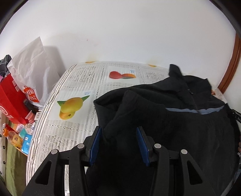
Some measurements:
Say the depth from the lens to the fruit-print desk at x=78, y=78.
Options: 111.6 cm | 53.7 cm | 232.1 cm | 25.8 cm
25.8 cm
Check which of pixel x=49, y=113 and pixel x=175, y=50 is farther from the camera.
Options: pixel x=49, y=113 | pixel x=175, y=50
pixel x=175, y=50
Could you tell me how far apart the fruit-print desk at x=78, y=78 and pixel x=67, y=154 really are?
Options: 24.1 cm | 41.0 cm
24.1 cm
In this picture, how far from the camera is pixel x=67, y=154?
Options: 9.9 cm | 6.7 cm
6.7 cm
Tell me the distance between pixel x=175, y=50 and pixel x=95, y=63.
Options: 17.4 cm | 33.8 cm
33.8 cm
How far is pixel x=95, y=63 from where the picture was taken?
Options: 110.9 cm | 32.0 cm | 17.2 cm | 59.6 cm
32.0 cm
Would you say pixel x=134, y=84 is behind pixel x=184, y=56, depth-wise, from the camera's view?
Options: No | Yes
No
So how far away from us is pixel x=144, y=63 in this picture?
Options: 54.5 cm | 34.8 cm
34.8 cm
